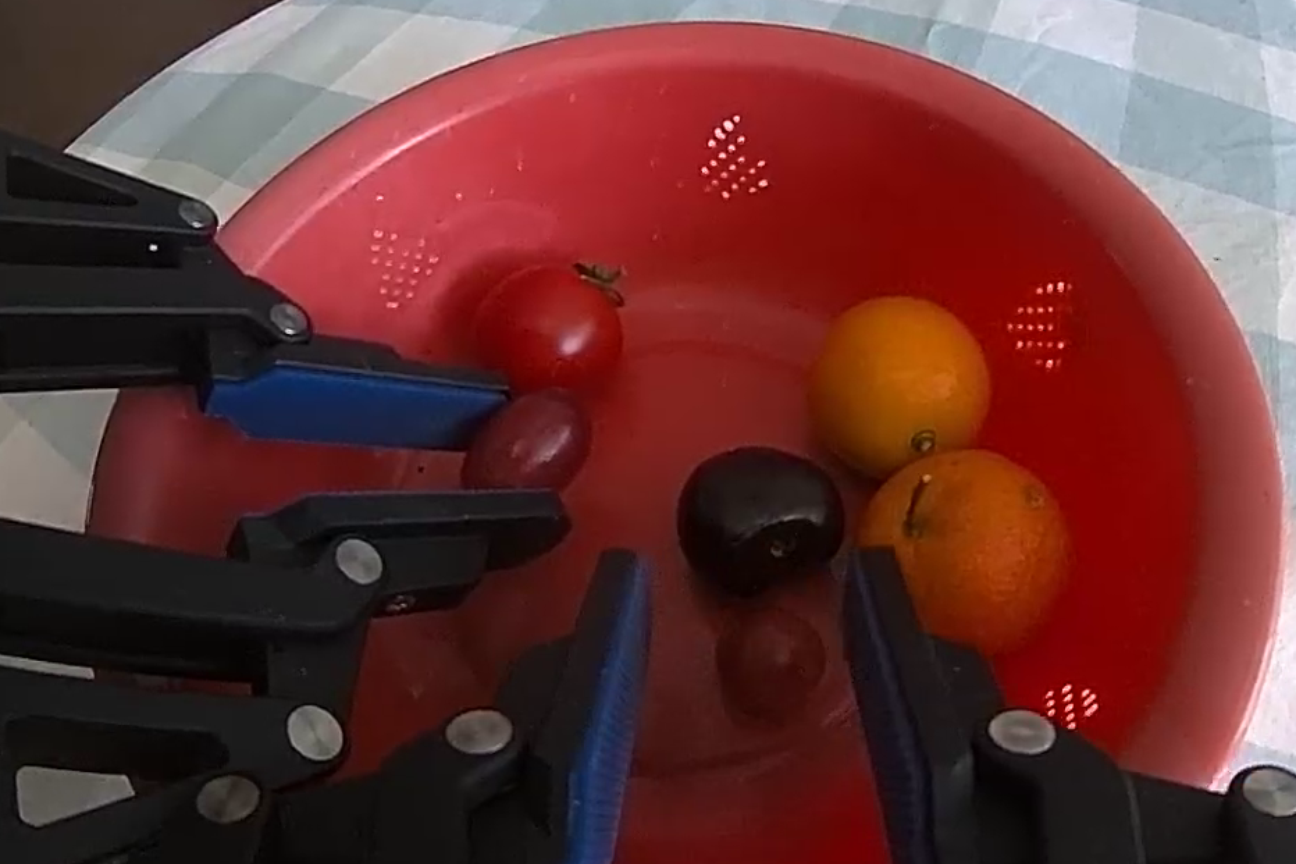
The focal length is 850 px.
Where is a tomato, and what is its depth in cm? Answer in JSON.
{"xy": [549, 330], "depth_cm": 17.5}
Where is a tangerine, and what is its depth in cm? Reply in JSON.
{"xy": [975, 532], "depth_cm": 13.0}
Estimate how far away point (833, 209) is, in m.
0.19
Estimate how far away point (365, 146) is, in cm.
16.8
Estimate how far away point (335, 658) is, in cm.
9.2
